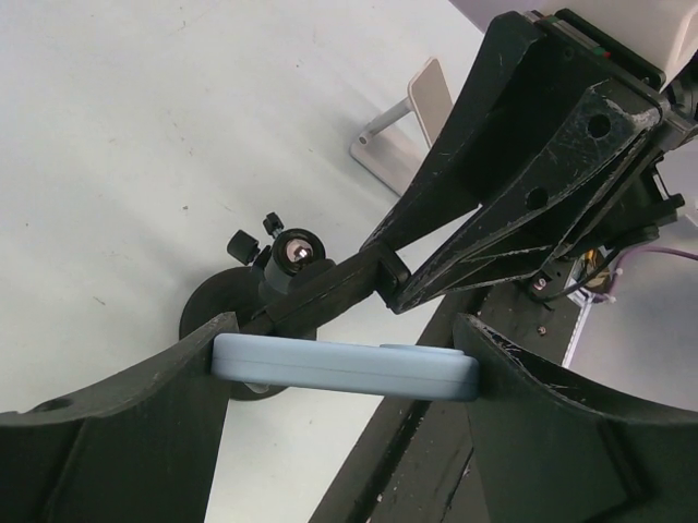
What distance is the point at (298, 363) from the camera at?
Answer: roughly 4.3 inches
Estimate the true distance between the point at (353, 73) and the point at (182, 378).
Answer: roughly 19.2 inches
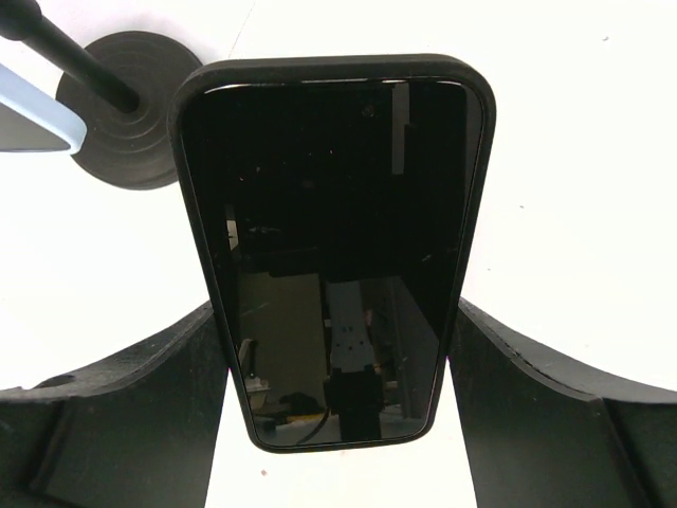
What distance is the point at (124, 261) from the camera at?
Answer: roughly 11.4 inches
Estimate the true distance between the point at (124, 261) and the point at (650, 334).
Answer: roughly 15.1 inches
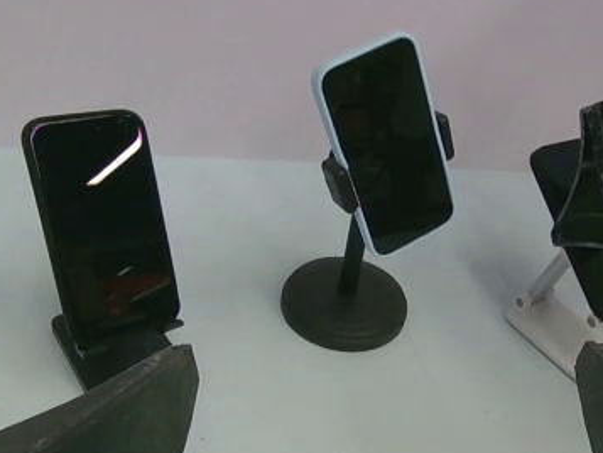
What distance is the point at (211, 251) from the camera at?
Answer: roughly 25.2 inches
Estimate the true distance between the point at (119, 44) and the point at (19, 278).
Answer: roughly 10.1 inches
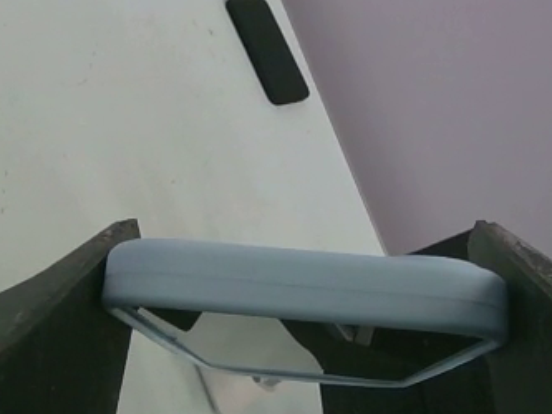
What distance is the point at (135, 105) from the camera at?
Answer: roughly 24.8 inches
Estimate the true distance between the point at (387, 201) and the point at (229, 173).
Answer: roughly 12.4 inches
